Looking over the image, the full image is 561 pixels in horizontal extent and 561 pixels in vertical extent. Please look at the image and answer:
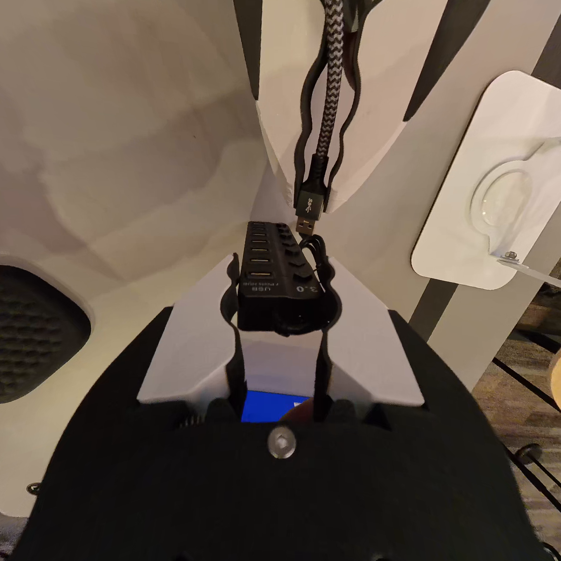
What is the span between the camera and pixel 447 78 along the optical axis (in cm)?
23.9

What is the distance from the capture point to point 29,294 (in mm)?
251

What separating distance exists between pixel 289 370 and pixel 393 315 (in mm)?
294

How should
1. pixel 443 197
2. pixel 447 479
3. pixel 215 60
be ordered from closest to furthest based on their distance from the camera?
pixel 447 479
pixel 215 60
pixel 443 197

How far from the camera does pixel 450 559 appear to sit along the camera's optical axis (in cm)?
3.6

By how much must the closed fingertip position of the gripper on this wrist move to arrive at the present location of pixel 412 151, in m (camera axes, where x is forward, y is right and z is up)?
(0.108, 0.146, 0.128)

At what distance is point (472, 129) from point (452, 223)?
0.10 metres

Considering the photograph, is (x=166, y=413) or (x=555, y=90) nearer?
(x=166, y=413)

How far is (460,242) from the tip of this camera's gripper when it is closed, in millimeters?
282

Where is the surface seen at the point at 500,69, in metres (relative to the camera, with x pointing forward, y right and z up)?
(0.241, 0.226, 0.216)

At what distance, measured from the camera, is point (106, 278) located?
0.27 metres

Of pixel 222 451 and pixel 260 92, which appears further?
pixel 260 92

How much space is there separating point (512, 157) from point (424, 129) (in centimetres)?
11.6

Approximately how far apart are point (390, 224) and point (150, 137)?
277 mm

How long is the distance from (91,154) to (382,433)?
1.020ft

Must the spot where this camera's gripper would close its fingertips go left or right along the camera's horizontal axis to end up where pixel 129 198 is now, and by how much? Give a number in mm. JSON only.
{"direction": "left", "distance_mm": 158}

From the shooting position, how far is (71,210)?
242 millimetres

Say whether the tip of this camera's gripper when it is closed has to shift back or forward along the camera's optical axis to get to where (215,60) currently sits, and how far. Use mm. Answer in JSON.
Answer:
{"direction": "forward", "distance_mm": 60}

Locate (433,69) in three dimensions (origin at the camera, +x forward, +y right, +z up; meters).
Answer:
(0.091, 0.059, 0.082)

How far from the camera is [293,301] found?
0.376ft

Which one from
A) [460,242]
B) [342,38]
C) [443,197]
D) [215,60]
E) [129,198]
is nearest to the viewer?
[342,38]

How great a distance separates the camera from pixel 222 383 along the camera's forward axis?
69 millimetres

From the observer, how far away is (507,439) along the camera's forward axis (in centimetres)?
193.8

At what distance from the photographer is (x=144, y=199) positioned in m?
0.25

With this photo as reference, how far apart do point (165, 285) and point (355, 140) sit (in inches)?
10.09

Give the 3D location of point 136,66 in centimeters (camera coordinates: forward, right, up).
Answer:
(20.7, -12.7, 18.9)

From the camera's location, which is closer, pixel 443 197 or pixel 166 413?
pixel 166 413
